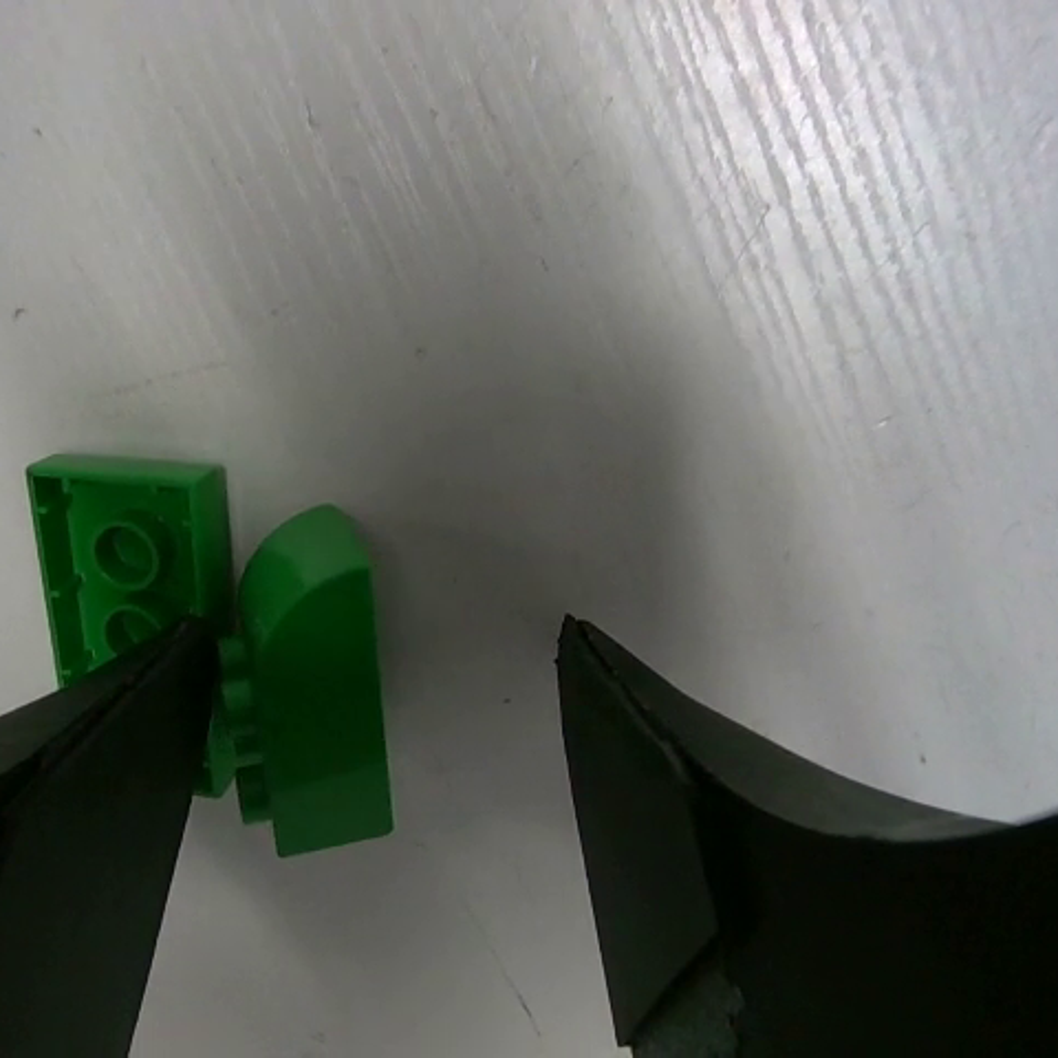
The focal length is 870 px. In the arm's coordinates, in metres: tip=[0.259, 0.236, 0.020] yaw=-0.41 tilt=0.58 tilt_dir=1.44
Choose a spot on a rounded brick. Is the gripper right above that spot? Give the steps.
Rounded brick: pixel (314, 706)
Where the gripper would land: (385, 638)
Gap right in the picture ≈ -0.006 m
Gap up in the picture ≈ -0.001 m
Picture right, in the arm's axes = (cos(yaw), sin(yaw)) = (cos(-0.41), sin(-0.41)) = (0.917, -0.399)
Picture up, in the arm's axes = (-sin(yaw), cos(yaw)) = (0.399, 0.917)
Move = gap right × picture right + gap up × picture up = -0.006 × (0.917, -0.399) + (-0.001) × (0.399, 0.917) = (-0.006, 0.001) m
Goal = tip + move = (0.259, 0.236) + (-0.006, 0.001) = (0.253, 0.237) m
Distance to move = √((-0.006)² + 0.001²) = 0.006 m
Lined up (within 0.02 m)? 0.006 < 0.02, so yes
